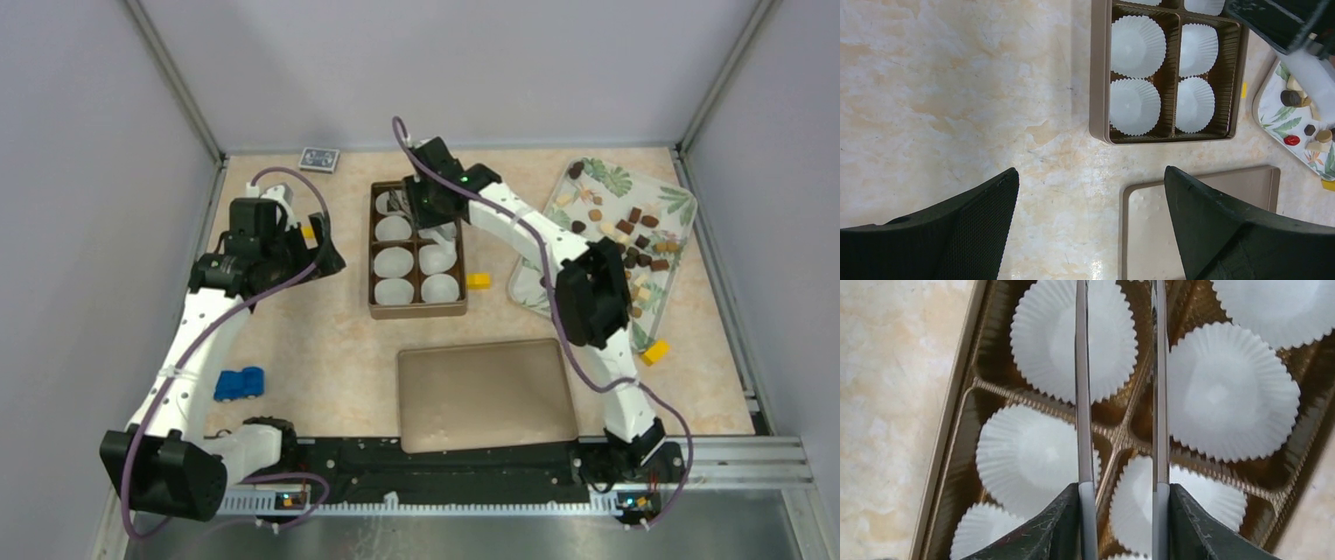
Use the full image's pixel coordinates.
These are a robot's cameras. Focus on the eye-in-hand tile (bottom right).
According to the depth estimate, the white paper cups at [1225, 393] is 23.7 cm from the camera.
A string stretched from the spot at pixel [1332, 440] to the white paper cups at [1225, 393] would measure 7.6 cm.
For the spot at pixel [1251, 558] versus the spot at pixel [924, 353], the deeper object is the spot at pixel [924, 353].
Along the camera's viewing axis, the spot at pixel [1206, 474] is 20.9 cm out.
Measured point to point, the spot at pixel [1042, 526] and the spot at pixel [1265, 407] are 18.0 cm apart.
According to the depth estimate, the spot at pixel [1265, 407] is 22.5 cm from the camera.
